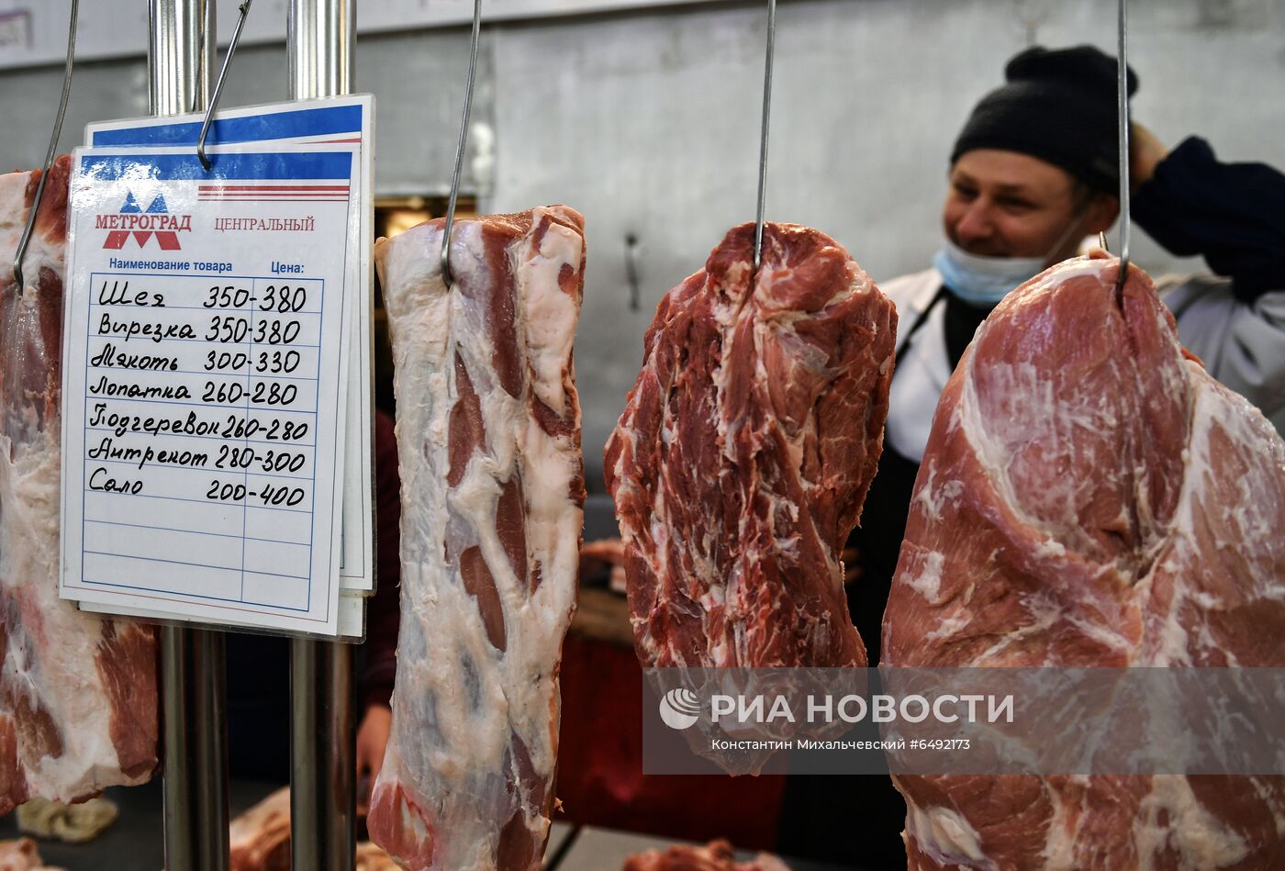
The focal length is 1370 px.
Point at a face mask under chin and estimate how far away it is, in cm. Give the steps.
Pixel: (989, 272)
Opposite edges: (942, 280), (1078, 225)
Span in pixels = √((1078 - 942)² + (280 - 225)²) = 147 px
Real span ≈ 19.3 cm
Depth = focal length · real span / span in pixels = 1370 · 19.3 / 147 = 179.9 cm
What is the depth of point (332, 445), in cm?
83.3
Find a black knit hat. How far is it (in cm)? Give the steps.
Pixel: (1055, 113)
Opposite edges: (973, 109), (1115, 116)
Span in pixels = √((1115 - 973)² + (116 - 109)²) = 142 px
Real span ≈ 18.0 cm
Depth = focal length · real span / span in pixels = 1370 · 18.0 / 142 = 173.7 cm
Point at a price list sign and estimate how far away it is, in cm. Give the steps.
Pixel: (359, 368)
Opposite edges: (251, 109), (359, 633)
Span in pixels = √((359 - 251)² + (633 - 109)²) = 535 px
Real span ≈ 32.7 cm
Depth = focal length · real span / span in pixels = 1370 · 32.7 / 535 = 83.7 cm
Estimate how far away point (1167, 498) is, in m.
0.772
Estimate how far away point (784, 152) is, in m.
2.047
